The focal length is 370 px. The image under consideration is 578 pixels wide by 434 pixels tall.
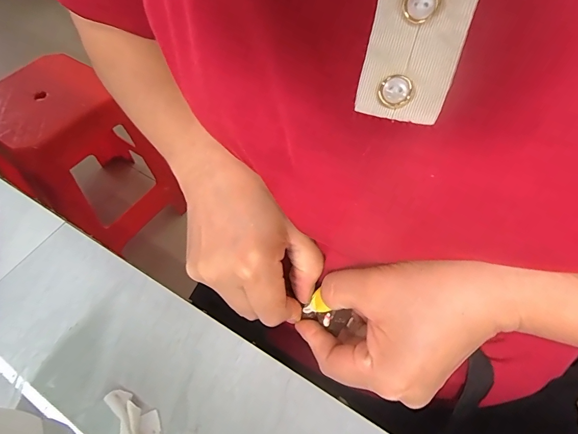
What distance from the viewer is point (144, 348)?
0.806ft

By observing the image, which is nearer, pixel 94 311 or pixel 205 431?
pixel 205 431

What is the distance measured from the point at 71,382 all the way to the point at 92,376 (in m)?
0.01

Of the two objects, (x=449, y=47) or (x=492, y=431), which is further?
(x=492, y=431)

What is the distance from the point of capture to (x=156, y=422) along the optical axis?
220 millimetres

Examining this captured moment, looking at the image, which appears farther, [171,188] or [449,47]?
[171,188]

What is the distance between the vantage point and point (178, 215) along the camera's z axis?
1254 millimetres

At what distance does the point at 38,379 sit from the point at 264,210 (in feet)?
0.61

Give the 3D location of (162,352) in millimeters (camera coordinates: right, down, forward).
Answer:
(-85, 91, 245)

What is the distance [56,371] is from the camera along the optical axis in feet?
0.78

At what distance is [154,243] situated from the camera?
116.2 centimetres

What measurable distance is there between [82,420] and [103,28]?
10.33 inches

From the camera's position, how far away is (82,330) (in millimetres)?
252

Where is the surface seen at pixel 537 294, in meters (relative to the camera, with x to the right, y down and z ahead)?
(0.115, 0.036, 0.179)

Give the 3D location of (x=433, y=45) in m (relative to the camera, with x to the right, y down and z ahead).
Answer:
(0.053, -0.063, 0.140)

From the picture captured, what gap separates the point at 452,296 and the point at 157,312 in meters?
0.19

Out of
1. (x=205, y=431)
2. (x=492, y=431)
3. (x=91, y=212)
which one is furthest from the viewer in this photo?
(x=91, y=212)

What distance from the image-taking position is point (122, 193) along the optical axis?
54.23 inches

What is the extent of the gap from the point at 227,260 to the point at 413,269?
9.7 cm

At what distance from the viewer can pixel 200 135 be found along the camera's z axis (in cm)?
22.8

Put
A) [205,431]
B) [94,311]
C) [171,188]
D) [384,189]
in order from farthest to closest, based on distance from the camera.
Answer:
1. [171,188]
2. [94,311]
3. [205,431]
4. [384,189]

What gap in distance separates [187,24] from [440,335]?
7.49 inches

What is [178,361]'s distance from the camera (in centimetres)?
24.1
